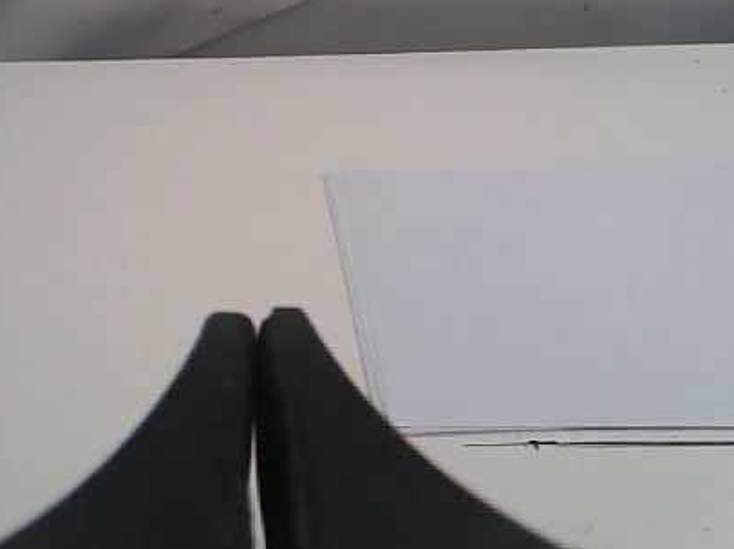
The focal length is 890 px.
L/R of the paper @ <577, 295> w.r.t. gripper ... Right.
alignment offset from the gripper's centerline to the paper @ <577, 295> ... Right 16.3cm; down 14.2cm.
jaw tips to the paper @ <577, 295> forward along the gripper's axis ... 29.7cm.
